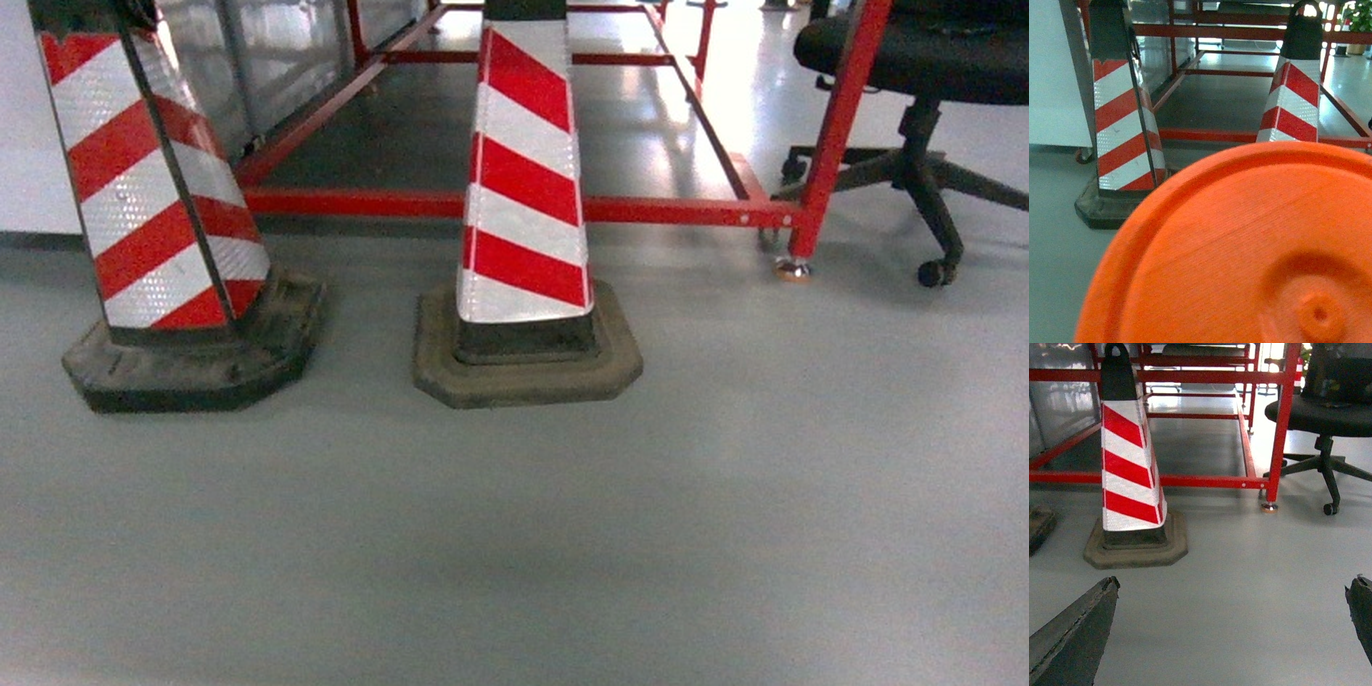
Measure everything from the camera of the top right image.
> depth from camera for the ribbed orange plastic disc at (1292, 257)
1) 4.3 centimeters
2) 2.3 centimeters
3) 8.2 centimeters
3) 8.2 centimeters
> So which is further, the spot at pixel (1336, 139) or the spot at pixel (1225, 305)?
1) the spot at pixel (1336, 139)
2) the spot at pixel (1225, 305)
1) the spot at pixel (1336, 139)
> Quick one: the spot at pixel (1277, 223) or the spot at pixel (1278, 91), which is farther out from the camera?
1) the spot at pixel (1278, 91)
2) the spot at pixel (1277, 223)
1) the spot at pixel (1278, 91)
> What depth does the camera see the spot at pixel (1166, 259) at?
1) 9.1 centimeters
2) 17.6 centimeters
1) 9.1 centimeters
